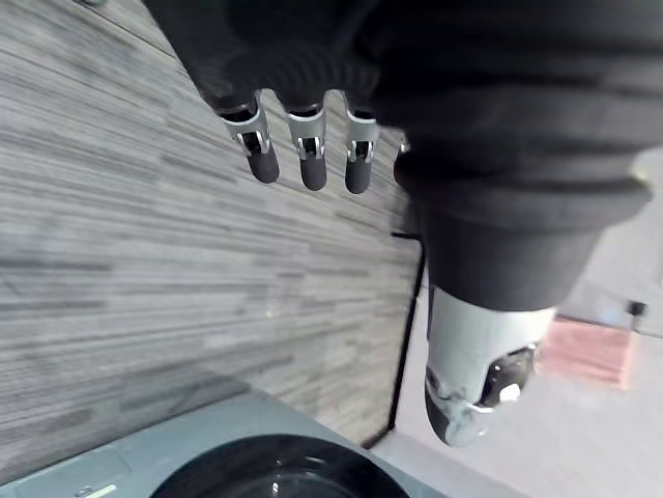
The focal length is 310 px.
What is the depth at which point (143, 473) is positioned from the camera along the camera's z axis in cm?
53.6

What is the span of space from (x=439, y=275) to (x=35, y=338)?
26.55 inches

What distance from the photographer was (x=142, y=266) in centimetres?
61.0

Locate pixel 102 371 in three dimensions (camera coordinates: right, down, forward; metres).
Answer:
(-0.436, 0.210, 0.577)

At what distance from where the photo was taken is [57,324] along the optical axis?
0.518 m

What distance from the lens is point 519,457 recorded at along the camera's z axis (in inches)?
55.08

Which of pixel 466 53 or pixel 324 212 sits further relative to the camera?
pixel 324 212

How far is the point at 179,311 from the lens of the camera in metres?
0.684

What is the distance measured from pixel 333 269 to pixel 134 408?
0.669 metres

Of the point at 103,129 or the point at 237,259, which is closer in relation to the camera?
the point at 103,129

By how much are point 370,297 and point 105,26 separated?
114.1 centimetres

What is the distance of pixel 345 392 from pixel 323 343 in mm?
324

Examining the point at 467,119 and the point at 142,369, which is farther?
the point at 142,369

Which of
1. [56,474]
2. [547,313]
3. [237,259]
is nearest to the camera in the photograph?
[547,313]

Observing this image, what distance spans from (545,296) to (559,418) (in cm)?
170.9

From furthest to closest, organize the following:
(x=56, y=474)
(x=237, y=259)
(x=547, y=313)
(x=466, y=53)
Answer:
1. (x=237, y=259)
2. (x=56, y=474)
3. (x=547, y=313)
4. (x=466, y=53)

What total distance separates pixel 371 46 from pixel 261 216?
80.8 cm

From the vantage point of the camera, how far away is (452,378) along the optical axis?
78 millimetres

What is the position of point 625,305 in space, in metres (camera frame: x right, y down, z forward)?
(1.134, 0.185, 1.214)

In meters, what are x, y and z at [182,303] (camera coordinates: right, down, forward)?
(-0.342, 0.099, 0.688)

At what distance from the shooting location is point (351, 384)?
134.1 cm

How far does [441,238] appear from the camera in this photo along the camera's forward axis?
6.4 centimetres

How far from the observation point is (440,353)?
0.257ft
